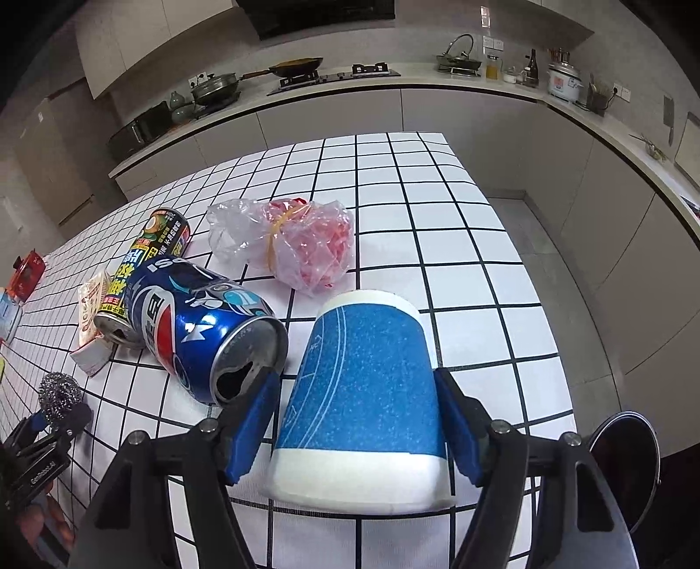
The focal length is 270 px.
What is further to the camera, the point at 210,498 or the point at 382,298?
the point at 382,298

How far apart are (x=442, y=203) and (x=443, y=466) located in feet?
0.72

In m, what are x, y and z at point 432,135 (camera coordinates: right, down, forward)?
(0.118, -0.247, 0.332)

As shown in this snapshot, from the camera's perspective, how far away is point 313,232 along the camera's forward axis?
15.3 cm

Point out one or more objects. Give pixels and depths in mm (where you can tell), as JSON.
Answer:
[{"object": "Pepsi can", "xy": [206, 324], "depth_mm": 104}, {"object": "blue-and-white paper cup", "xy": [363, 402], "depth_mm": 80}, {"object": "dark round bin", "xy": [626, 464]}, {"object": "clear plastic bag", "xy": [289, 240]}]

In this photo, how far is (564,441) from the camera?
0.06 metres

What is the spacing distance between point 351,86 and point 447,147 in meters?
1.17

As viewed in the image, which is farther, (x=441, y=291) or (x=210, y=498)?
(x=441, y=291)

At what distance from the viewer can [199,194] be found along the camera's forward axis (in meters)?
0.32

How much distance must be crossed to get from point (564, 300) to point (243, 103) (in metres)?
2.06

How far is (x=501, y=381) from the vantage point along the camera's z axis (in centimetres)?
13.1

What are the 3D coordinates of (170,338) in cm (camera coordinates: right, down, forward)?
(-8.4, 1.7, 10.3)

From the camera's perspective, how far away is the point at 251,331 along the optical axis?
4.53 inches

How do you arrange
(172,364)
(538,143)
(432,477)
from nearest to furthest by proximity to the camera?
(432,477)
(172,364)
(538,143)

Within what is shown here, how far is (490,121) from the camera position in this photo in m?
1.14

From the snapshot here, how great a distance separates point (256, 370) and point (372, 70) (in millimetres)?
1700

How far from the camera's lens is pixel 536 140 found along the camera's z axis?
1.14 metres

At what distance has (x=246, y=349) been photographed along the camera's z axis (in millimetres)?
116
